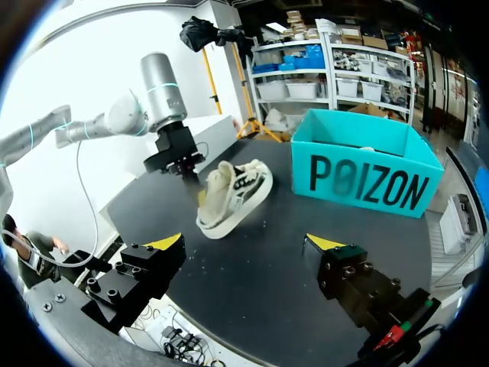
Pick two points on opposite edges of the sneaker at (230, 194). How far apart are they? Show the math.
Actual size: about 13.7 cm
Edges: (210, 173), (248, 213)
Apparent size = sqrt((248 - 210)^2 + (213 - 173)^2) = 55 px
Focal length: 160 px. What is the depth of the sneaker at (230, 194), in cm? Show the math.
Distance = focal length * actual size / apparent size = 160 * 13.7 / 55 = 39.9 cm
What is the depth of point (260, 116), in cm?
255.1
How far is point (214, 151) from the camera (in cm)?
67.9
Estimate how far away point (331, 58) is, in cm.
133.2
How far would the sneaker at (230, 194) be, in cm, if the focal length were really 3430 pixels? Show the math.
Distance = focal length * actual size / apparent size = 3430 * 13.7 / 55 = 854.4 cm
